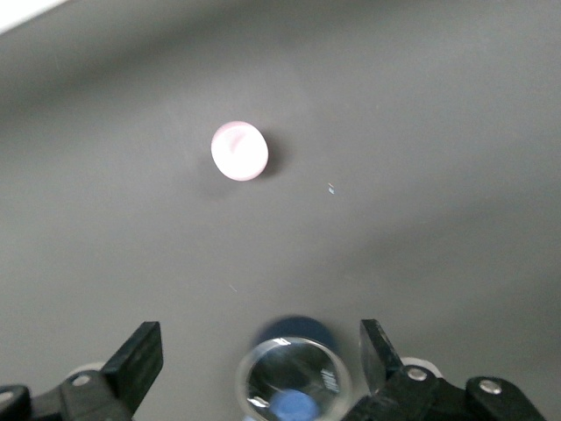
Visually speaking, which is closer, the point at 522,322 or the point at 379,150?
the point at 379,150

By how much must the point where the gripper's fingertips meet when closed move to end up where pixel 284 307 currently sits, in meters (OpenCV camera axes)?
(0.012, 0.103, 0.438)

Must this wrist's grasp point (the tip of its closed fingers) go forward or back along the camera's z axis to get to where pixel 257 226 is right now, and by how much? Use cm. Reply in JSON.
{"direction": "forward", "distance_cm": 41.4}

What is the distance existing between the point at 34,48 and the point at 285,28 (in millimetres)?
399

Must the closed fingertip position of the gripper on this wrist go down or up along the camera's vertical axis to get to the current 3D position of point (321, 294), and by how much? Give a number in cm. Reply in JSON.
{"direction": "down", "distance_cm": 7.8}

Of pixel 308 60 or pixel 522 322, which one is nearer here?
pixel 308 60

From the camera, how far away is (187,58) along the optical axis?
0.533 meters

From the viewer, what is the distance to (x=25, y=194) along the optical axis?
578 mm

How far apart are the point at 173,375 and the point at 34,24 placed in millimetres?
635

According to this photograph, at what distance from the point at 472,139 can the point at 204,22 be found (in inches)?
18.18

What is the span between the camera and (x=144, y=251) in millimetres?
591

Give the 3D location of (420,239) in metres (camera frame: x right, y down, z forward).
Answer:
(0.232, 0.042, 0.574)

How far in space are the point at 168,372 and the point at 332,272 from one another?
0.361 m

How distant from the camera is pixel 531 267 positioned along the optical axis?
0.576m

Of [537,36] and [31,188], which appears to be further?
[31,188]

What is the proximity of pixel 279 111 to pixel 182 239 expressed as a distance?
26.9cm

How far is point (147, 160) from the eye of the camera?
0.563 meters

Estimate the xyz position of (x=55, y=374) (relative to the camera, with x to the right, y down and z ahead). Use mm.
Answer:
(-432, 303, 639)

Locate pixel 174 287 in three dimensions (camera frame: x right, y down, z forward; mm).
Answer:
(-192, 130, 601)

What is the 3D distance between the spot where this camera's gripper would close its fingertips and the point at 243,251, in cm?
42.6

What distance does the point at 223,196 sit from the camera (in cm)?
57.1

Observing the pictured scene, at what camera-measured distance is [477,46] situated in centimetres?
51.8

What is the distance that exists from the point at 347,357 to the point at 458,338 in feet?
0.655

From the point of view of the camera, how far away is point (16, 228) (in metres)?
0.589

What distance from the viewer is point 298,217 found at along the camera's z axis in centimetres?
57.4
